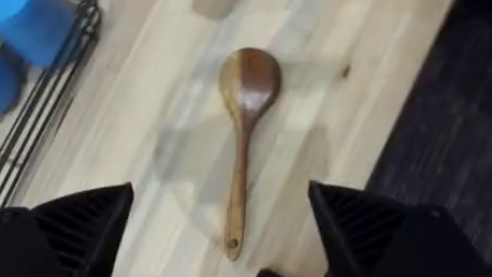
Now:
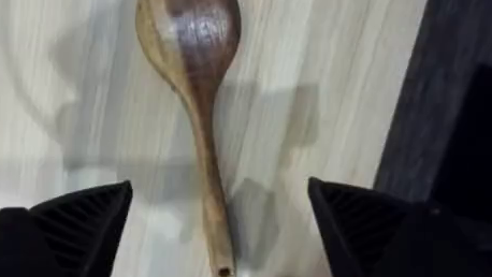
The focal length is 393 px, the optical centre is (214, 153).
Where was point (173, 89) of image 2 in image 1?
[231, 114]
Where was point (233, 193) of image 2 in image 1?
[252, 193]
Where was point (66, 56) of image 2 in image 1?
[176, 82]
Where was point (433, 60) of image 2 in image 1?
[472, 198]
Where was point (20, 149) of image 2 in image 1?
[134, 128]
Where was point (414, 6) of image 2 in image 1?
[395, 102]
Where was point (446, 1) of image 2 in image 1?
[489, 149]
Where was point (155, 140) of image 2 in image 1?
[212, 143]
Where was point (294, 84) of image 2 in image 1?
[310, 127]
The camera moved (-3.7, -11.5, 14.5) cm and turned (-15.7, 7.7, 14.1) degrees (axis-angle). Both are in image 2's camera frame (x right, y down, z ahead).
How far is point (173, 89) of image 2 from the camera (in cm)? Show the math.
In image 1: (231, 114)
Lens distortion: small
Without the rotation = (231, 114) rotated by (15.7, -7.7, -14.1) degrees = (153, 3)
Disparity in y = 3 - 89 = -86 px
Pixels from centre = 3 - 153 = -150 px
Depth = (focal length · move down - pixels from centre · move ahead) / disparity = (393 · (-11.5) - (-150) · 14.5) / (-86) = (-4519.5 - (-2175)) / (-86) = -2344.5 / (-86) = 27.3 cm
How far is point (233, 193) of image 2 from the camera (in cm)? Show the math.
In image 1: (252, 193)
Lens distortion: small
Without the rotation = (252, 193) rotated by (15.7, -7.7, -14.1) degrees = (195, 81)
Disparity in y = 81 - 193 = -112 px
Pixels from centre = 81 - 153 = -72 px
Depth = (focal length · move down - pixels from centre · move ahead) / disparity = (393 · (-11.5) - (-72) · 14.5) / (-112) = (-4519.5 - (-1044)) / (-112) = -3475.5 / (-112) = 31.0 cm
